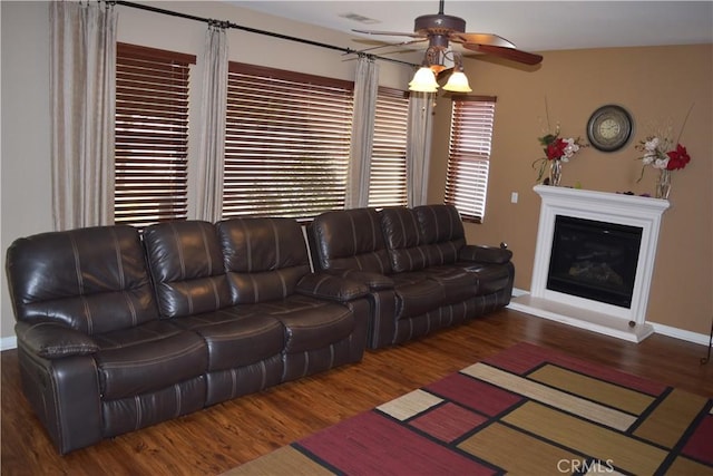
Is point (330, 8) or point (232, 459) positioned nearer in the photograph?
point (232, 459)

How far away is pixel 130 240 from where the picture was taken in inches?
148

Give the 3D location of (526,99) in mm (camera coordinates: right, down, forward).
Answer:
(1959, -1593, 6543)

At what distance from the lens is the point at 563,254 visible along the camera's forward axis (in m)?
6.43

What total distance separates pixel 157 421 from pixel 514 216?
4816mm

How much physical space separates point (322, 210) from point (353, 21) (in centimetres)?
199

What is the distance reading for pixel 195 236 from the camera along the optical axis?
13.2ft

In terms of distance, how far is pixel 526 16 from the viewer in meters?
4.64

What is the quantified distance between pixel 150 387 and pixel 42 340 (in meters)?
0.61

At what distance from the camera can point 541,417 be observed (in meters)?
3.75

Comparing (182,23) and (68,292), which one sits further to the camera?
(182,23)

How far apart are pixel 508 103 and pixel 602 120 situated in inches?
44.5

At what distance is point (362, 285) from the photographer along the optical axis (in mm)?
4418

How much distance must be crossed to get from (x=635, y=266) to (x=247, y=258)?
4037 mm

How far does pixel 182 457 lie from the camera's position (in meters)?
3.03

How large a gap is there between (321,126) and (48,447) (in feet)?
13.3

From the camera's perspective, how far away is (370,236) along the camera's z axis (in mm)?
5332

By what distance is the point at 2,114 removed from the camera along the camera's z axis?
3969 mm

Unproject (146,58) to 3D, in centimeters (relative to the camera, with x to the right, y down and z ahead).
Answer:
(-170, -145, 459)

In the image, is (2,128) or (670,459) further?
(2,128)

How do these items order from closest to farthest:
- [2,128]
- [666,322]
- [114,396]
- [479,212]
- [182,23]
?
[114,396]
[2,128]
[182,23]
[666,322]
[479,212]

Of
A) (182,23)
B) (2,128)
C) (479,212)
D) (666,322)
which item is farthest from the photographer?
(479,212)

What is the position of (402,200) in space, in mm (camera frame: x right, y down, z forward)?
(599, -491, 7352)
